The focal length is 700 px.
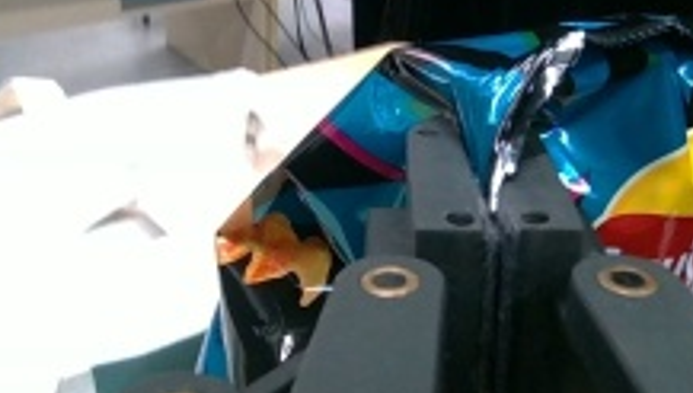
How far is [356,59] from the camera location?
73.7cm

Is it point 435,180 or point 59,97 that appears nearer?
point 435,180

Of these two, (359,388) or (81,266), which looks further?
(81,266)

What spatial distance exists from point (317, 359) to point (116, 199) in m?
0.387

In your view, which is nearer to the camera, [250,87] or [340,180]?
[340,180]

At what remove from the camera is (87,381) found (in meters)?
0.238

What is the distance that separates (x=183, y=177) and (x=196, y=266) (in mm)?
57

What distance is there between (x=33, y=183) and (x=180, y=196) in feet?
0.272

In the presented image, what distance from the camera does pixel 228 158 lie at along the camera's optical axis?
0.445m

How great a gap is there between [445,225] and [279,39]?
70.58 inches

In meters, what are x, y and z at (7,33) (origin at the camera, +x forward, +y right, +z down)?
(1.416, -0.679, -0.331)

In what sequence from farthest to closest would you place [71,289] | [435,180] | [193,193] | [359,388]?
[193,193], [71,289], [435,180], [359,388]

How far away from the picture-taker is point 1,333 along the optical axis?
385 millimetres

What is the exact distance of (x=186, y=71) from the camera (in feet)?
6.601

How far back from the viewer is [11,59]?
2027 millimetres

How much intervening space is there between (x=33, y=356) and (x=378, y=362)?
0.358m

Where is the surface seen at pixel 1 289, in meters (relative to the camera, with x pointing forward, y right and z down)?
(0.393, -0.185, 0.049)

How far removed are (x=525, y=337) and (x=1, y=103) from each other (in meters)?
0.446

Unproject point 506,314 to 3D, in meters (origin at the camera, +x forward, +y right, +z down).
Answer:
(0.083, 0.019, 0.014)

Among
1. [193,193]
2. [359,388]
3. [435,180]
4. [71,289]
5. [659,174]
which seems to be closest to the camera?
[359,388]

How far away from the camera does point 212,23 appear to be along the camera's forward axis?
186.3 cm

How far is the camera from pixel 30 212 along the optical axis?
0.408 metres

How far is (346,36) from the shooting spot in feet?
6.638
